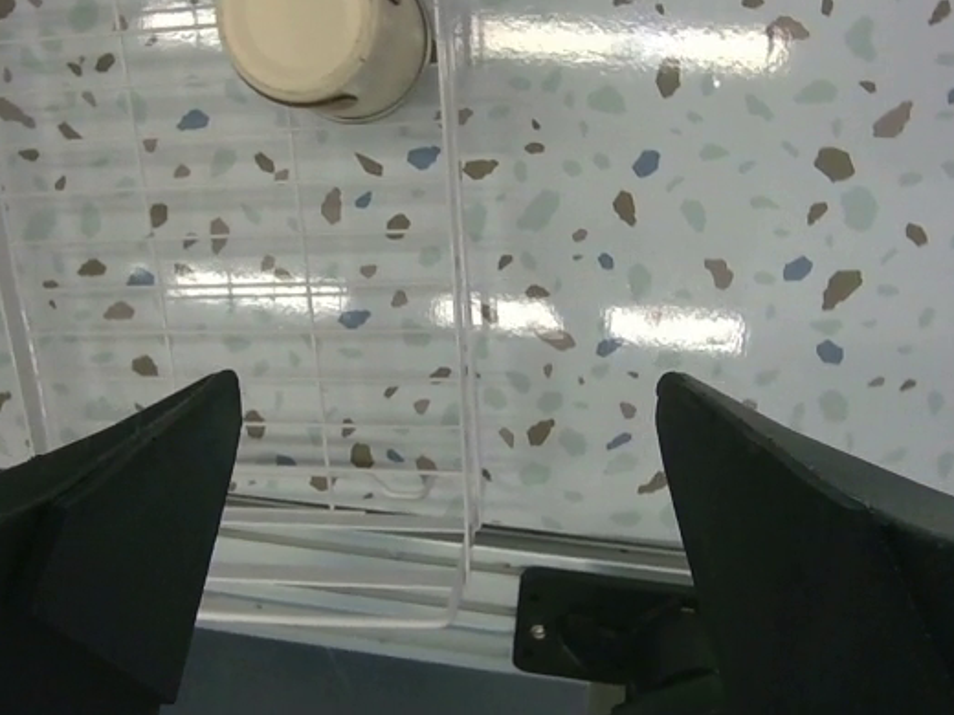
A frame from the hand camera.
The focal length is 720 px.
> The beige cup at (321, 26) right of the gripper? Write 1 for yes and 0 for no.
0
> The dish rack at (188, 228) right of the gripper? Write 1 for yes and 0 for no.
0
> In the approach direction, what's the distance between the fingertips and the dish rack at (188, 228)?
22.6 centimeters.
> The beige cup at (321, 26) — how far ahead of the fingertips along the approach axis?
Still 16.5 centimeters.
